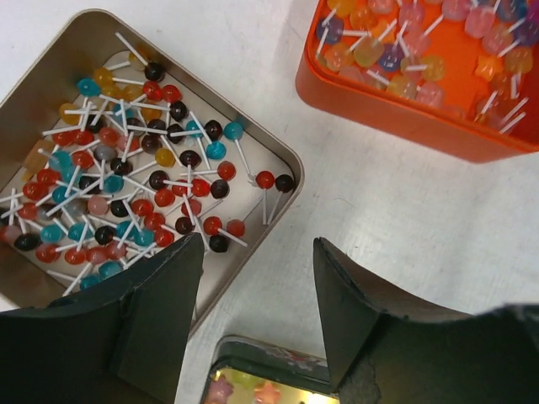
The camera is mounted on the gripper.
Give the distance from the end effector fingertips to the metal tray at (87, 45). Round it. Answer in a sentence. The separation between the fingertips and the metal tray at (87, 45) measures 0.20 m.
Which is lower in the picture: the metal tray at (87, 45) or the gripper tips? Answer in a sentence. In the picture, the gripper tips appear lower than the metal tray at (87, 45).
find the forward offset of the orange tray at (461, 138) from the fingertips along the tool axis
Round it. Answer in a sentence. The remaining forward travel before the fingers are even with the orange tray at (461, 138) is 0.11 m.
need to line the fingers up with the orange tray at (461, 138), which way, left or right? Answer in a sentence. Relative to my fingers, the orange tray at (461, 138) is on my right.
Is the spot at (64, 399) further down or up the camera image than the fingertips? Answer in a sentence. The spot at (64, 399) is further down in the camera image.
